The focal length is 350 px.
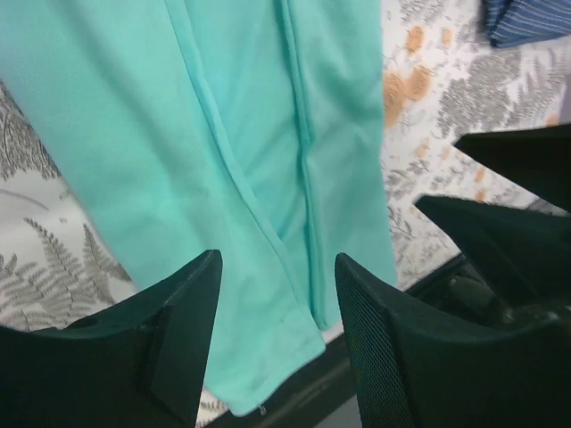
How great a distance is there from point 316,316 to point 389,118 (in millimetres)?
194

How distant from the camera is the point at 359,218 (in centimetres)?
32.2

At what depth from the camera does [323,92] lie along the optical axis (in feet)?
0.844

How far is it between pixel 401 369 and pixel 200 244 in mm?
195

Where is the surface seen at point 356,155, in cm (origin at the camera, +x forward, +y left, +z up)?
(30.1, -6.7, 5.3)

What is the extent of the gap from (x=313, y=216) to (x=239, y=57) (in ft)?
0.426

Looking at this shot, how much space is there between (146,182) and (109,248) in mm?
47

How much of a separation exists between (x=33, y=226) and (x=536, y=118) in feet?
1.914

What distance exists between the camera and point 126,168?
20.3cm

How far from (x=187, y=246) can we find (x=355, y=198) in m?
0.153

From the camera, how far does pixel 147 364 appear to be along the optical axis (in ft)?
0.235

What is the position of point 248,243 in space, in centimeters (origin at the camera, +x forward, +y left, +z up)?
(26.6, 2.3, -2.0)

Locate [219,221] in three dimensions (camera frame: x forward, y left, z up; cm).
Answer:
(25.0, 4.2, -0.3)

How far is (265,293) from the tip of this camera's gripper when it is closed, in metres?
0.139

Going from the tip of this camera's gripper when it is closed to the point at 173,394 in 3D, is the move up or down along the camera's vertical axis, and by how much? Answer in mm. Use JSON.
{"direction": "down", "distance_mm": 27}

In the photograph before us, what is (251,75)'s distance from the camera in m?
0.225

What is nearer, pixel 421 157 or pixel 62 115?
pixel 62 115

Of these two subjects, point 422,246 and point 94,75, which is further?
point 422,246

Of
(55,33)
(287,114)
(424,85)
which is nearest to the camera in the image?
(55,33)

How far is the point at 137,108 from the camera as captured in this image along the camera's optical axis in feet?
0.641

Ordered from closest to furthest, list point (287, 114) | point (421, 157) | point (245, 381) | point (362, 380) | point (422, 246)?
point (362, 380)
point (287, 114)
point (245, 381)
point (421, 157)
point (422, 246)

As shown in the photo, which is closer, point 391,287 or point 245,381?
point 391,287

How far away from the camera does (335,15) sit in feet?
0.792

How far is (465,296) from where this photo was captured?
45.1 centimetres

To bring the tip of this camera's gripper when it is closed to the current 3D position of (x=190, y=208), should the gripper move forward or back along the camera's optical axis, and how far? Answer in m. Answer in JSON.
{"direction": "forward", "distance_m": 0.085}

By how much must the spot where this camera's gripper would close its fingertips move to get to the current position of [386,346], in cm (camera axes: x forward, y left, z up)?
(-7.1, -2.6, -1.1)

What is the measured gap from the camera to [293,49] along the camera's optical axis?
22.8 centimetres
